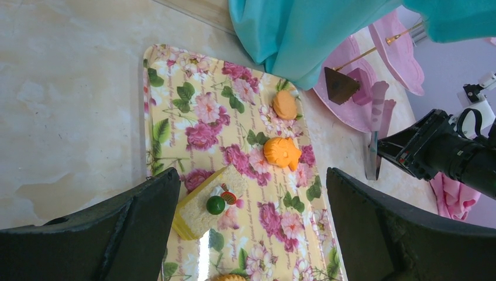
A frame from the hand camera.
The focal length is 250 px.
> how far forward must the claw go to be level with the brown snack at (341, 84)
(in millimeters)
274 mm
> Camera view: the brown snack at (341, 84) left or right of the gripper?
right
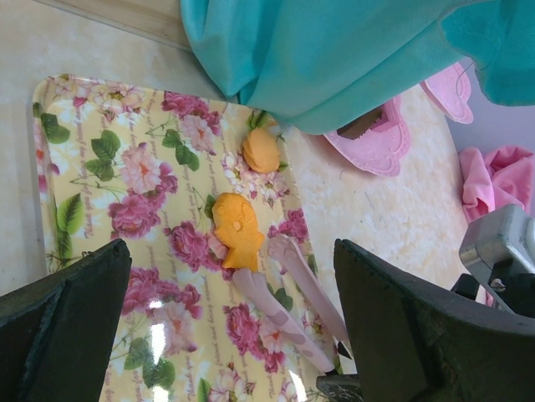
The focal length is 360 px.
> how far forward must the claw go to be level with the floral tray at (140, 158)
(in millimeters)
104 mm
> Camera view: the floral tray at (140, 158) left or right of the gripper?
left
